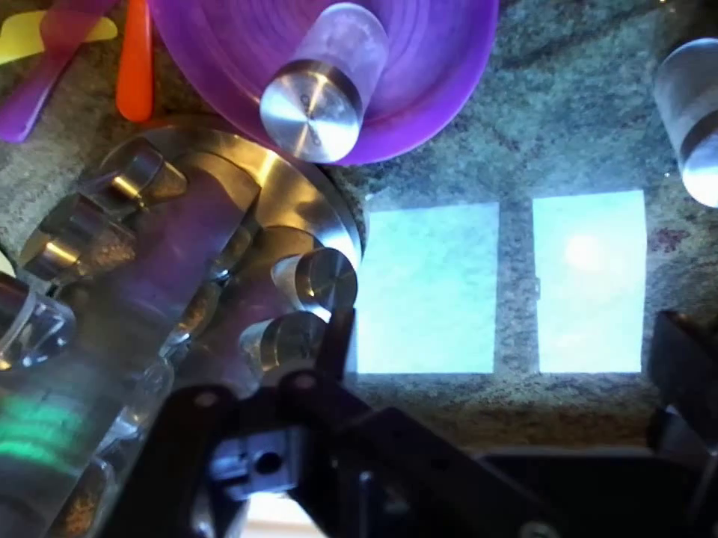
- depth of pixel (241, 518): 11.7 centimetres
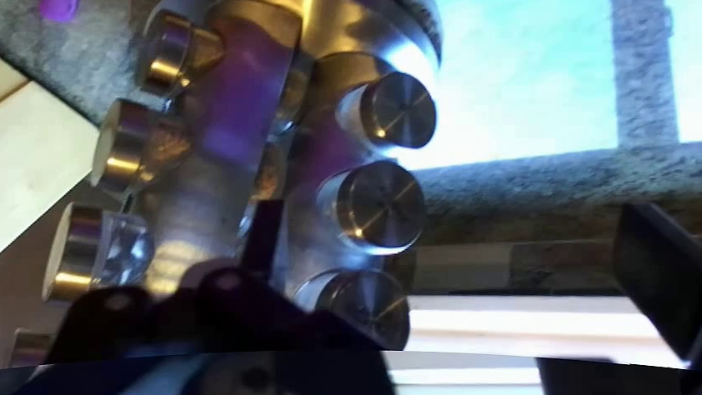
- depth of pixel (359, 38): 34.8 centimetres
